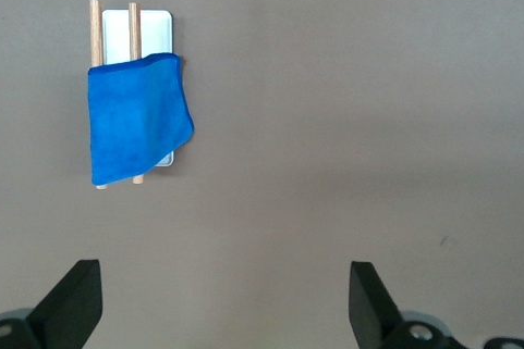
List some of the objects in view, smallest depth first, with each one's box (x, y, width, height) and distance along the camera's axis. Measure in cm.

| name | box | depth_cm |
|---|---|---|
| wooden stick | [89, 0, 18, 189] | 51.6 |
| wooden stick | [129, 2, 15, 182] | 54.3 |
| blue cloth | [88, 53, 106, 133] | 56.2 |
| white rectangular board | [102, 10, 71, 156] | 64.3 |

